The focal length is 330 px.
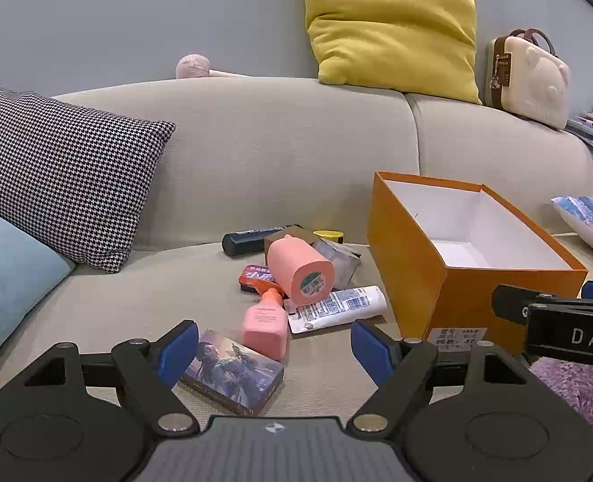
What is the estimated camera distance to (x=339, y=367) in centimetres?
30.0

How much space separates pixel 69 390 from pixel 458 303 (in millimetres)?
299

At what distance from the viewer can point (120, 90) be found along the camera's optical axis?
0.513 meters

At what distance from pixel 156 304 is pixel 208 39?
1.905ft

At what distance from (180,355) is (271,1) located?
0.753 m

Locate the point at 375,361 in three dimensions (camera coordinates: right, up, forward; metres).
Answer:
(0.029, -0.043, 0.112)

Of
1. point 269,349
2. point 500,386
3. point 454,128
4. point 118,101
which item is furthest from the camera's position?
point 454,128

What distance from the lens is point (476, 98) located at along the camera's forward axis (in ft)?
2.155

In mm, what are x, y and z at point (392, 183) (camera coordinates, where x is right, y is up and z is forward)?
(155, 92, 515)

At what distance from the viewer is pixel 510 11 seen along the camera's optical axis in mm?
631

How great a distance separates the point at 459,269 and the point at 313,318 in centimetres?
15.8

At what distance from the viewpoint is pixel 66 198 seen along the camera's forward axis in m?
0.393

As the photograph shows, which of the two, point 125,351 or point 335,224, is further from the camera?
point 335,224

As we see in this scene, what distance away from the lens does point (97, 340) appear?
296 mm

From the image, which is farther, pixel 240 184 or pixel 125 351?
pixel 240 184

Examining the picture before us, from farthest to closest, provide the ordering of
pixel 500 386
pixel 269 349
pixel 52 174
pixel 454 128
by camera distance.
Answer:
1. pixel 454 128
2. pixel 52 174
3. pixel 269 349
4. pixel 500 386

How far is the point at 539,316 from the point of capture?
108mm

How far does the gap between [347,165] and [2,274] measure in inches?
21.39

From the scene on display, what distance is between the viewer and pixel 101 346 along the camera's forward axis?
288 mm

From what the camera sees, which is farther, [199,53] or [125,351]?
[199,53]

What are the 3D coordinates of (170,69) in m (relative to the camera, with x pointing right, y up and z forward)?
(-0.275, 0.386, 0.629)

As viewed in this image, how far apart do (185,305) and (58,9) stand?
2.622 ft

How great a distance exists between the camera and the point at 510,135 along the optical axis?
62.2 centimetres
